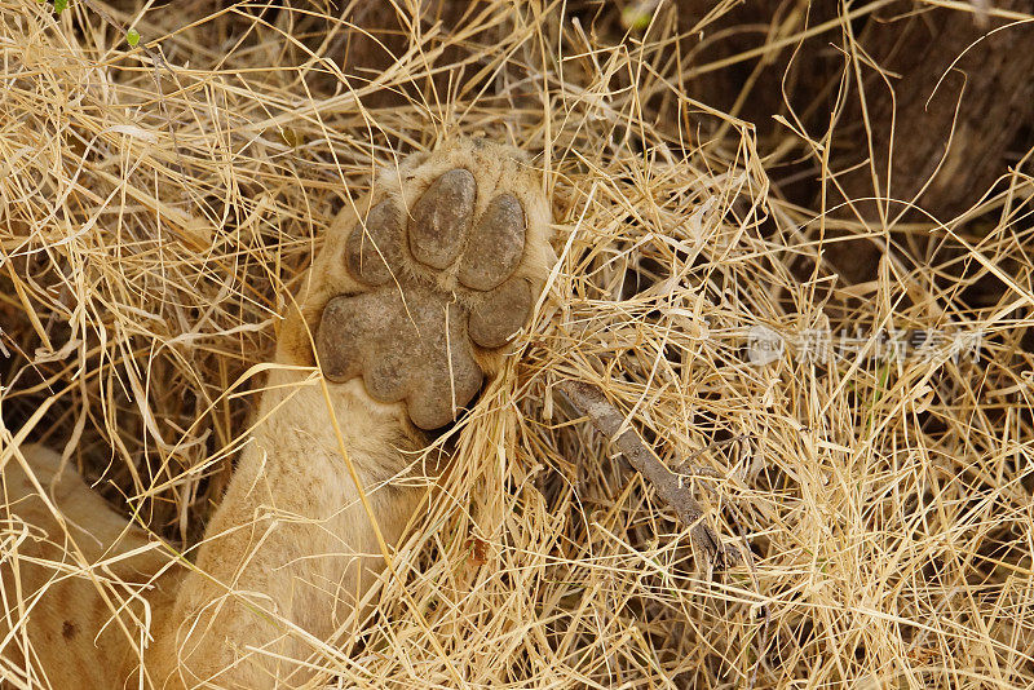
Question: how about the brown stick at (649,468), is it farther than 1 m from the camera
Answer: No.

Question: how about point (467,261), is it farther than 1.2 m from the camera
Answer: No.

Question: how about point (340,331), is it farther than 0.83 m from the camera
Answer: No.

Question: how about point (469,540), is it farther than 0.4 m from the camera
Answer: Yes.

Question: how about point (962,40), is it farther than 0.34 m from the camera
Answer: Yes.

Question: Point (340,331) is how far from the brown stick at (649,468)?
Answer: About 14.8 cm.

